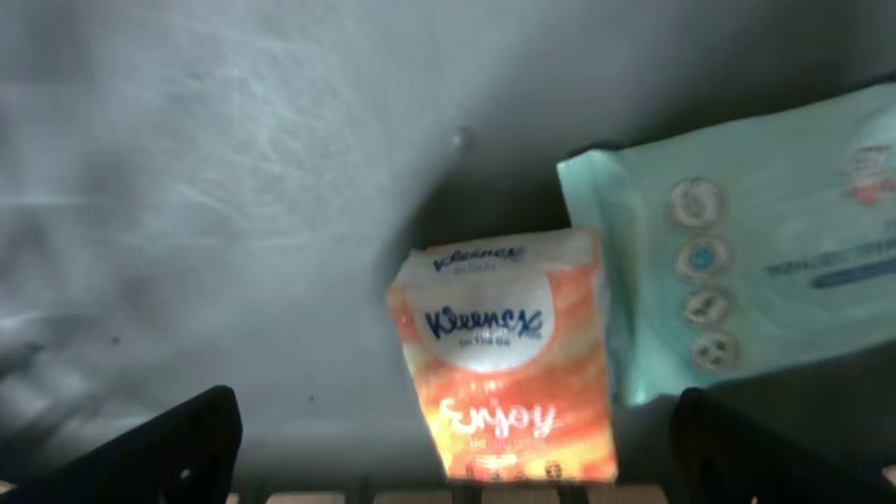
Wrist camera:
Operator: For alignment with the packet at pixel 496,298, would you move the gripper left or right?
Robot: right
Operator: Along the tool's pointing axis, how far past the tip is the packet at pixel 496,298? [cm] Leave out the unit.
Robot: 2.5
